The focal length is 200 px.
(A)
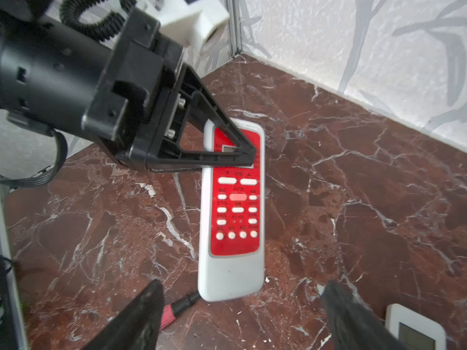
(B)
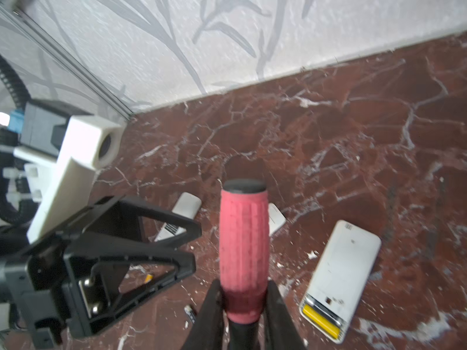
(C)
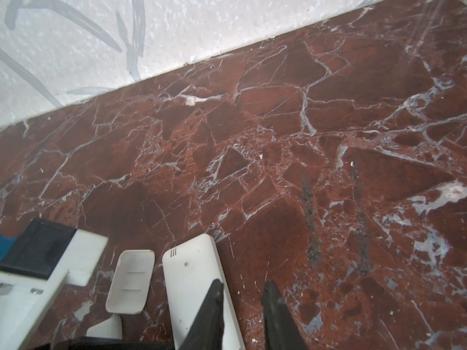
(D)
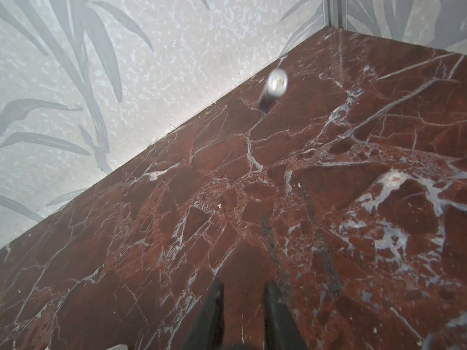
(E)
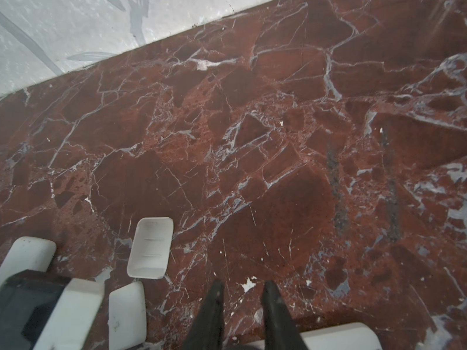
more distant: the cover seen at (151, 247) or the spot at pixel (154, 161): The spot at pixel (154, 161)
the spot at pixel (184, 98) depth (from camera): 0.293 metres
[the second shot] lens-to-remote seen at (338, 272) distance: 0.245 metres
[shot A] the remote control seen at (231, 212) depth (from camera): 0.153 metres
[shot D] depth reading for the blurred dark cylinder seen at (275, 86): 0.358 metres
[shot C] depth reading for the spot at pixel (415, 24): 0.288 metres
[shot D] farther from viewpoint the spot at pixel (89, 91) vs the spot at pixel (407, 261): The spot at pixel (89, 91)
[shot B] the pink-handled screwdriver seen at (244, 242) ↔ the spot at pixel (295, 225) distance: 0.260 metres
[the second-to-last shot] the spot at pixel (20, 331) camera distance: 0.287 metres
